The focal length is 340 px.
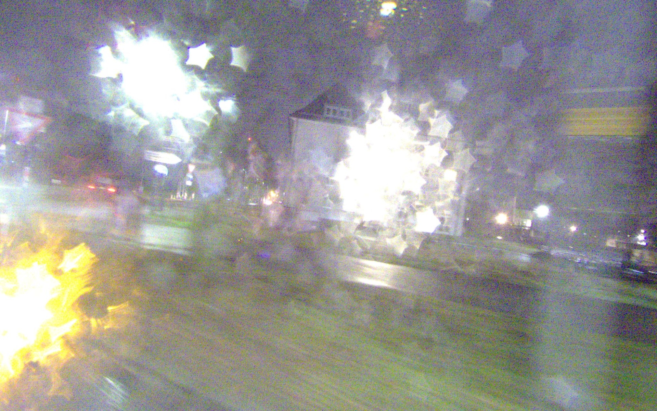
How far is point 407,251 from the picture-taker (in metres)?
14.2

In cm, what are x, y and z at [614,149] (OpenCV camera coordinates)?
(209, -46, 249)

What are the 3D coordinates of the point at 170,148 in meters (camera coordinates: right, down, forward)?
(-8.27, -3.31, 17.55)

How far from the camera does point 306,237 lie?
14071mm

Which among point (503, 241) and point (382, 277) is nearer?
point (382, 277)

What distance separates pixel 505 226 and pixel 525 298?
50734mm

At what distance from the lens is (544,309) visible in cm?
682

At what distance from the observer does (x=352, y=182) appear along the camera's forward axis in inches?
1693

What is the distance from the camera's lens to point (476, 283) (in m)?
8.53

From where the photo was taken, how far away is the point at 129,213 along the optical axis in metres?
7.71

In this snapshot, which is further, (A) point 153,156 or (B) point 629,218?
(A) point 153,156

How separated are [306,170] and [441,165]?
17.7 meters

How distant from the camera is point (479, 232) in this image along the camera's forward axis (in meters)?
45.2

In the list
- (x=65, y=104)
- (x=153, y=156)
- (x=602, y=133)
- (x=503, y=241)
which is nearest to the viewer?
(x=602, y=133)

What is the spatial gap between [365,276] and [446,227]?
1549 inches

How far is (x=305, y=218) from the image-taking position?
62.1ft

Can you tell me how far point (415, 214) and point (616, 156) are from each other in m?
42.4

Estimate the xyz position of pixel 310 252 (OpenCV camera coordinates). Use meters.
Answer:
(-0.62, 1.18, 10.79)

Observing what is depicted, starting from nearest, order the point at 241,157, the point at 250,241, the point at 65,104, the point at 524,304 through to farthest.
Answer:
the point at 524,304, the point at 65,104, the point at 250,241, the point at 241,157

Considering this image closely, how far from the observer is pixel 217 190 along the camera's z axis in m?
5.91

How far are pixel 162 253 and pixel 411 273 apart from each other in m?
6.11

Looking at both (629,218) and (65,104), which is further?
(629,218)

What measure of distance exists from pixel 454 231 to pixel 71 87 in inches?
1700
